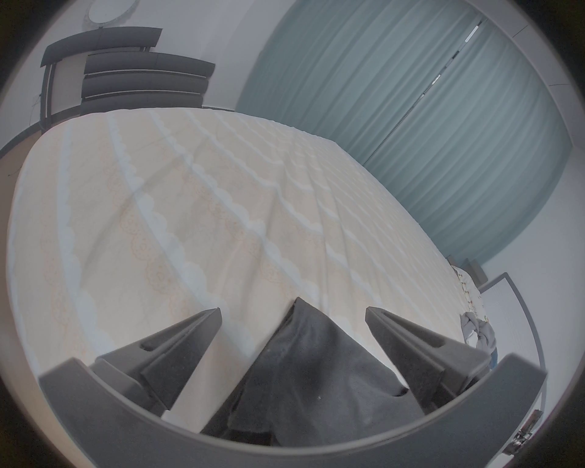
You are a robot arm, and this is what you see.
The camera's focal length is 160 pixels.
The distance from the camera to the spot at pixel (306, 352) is 3.8 inches.
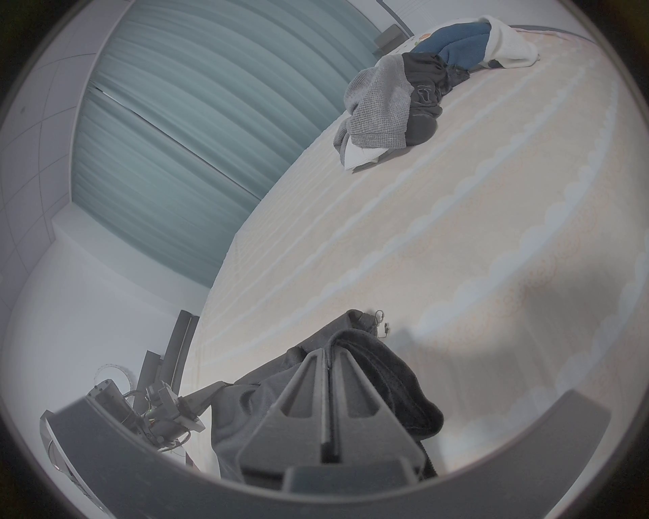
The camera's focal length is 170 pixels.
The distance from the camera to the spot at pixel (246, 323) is 12.4 inches.
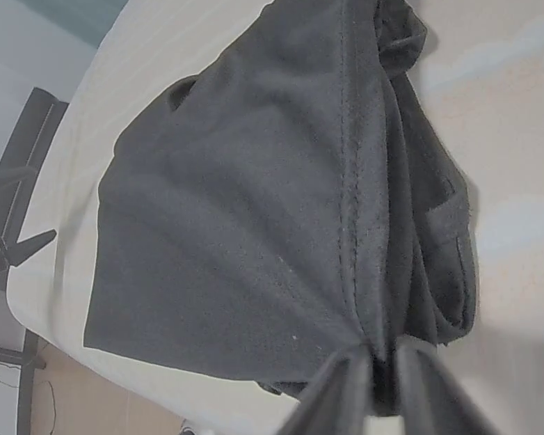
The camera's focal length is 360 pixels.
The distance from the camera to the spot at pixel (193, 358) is 7.4 inches.
